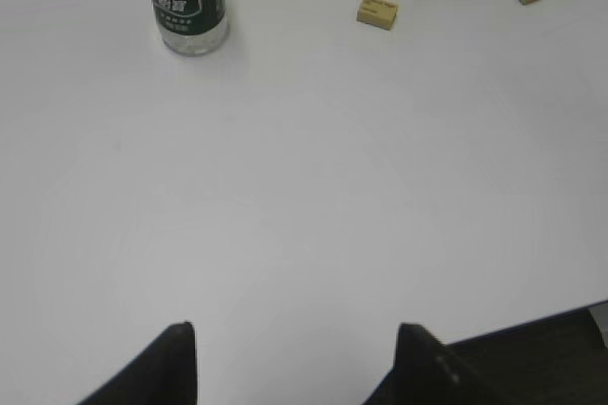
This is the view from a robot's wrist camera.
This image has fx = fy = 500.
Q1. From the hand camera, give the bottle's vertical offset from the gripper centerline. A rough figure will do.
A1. 8 centimetres up

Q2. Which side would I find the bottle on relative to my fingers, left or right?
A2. left

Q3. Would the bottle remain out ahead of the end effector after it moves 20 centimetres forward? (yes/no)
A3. yes

